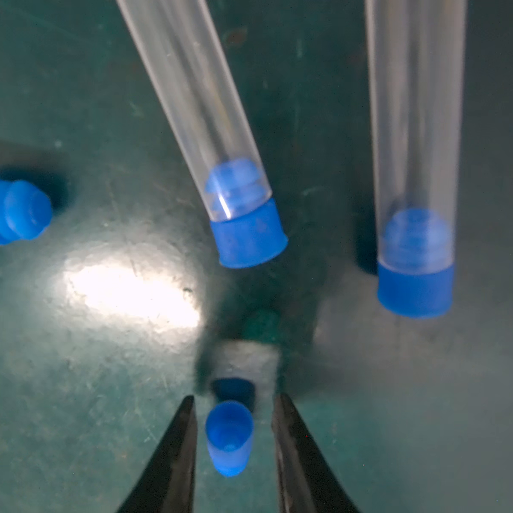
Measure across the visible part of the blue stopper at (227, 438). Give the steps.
Real span ≈ 1.4 cm
Endpoints: (207, 438), (252, 438)
Apparent span = 252 − 207 = 45 px
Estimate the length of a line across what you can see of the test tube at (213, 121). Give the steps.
Real span ≈ 1.7 cm
Endpoints: (175, 137), (243, 110)
Apparent span = √((243 − 175)² + (137 − 110)²) = 73 px
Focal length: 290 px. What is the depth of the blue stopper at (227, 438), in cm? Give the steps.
Distance from the camera = focal length × real span / apparent span = 290 × 1.4 / 45 = 9.0 cm
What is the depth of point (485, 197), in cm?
6.8
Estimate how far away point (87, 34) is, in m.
0.06
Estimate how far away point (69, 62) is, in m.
0.07
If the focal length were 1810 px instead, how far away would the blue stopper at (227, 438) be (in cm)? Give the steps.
Distance from the camera = focal length × real span / apparent span = 1810 × 1.4 / 45 = 56.3 cm
